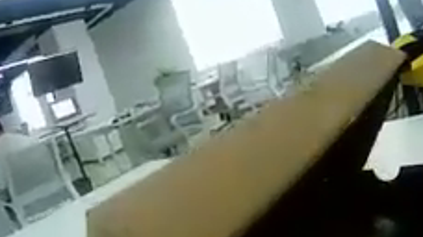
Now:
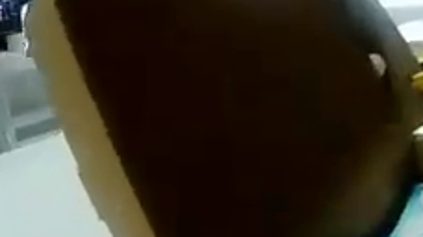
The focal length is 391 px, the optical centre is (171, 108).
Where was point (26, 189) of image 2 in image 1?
out of view
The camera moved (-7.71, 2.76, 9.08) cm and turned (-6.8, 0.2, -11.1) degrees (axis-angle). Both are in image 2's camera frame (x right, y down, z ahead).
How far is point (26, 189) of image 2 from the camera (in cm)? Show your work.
In image 1: out of view, so can't triangulate
Estimated depth ≈ 61.0 cm
